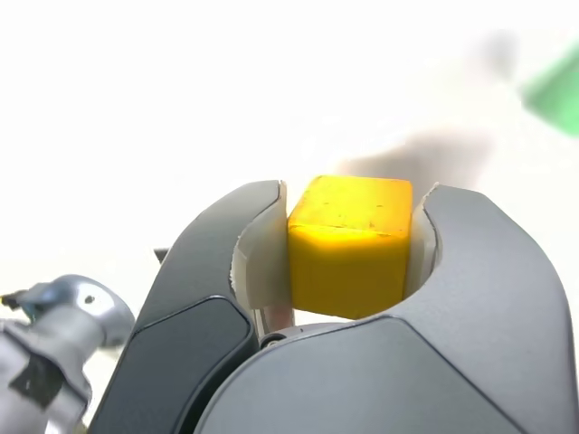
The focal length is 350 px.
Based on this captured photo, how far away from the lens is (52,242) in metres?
0.356

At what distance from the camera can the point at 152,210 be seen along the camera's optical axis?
1.003 ft

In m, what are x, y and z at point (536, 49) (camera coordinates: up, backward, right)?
(0.091, -0.189, 0.134)

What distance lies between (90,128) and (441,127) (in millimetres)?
260

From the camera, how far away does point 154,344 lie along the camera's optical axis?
0.219ft

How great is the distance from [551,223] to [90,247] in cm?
38.8

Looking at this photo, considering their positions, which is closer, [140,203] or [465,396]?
[465,396]

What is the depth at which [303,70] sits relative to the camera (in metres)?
0.221

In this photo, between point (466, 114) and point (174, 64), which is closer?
point (466, 114)

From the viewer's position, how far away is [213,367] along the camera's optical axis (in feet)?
0.203

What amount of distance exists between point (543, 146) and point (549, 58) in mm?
50

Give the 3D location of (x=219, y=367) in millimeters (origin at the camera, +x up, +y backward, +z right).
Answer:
(-26, -62, -12)

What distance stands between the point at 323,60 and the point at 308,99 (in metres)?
0.025

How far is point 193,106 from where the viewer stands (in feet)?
0.818

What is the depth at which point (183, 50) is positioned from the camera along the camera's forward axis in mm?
232

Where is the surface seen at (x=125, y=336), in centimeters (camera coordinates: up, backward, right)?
(-13.3, -39.1, -18.0)

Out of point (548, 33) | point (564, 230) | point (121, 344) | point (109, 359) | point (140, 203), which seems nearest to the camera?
point (548, 33)

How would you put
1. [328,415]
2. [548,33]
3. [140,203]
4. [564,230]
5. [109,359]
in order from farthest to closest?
[109,359] > [140,203] > [564,230] > [548,33] > [328,415]

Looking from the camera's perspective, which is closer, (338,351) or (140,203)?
(338,351)

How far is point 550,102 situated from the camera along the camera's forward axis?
7.84 inches

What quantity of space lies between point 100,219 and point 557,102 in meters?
0.355

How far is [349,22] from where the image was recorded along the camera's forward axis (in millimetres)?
202

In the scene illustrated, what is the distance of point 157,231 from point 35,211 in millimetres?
131
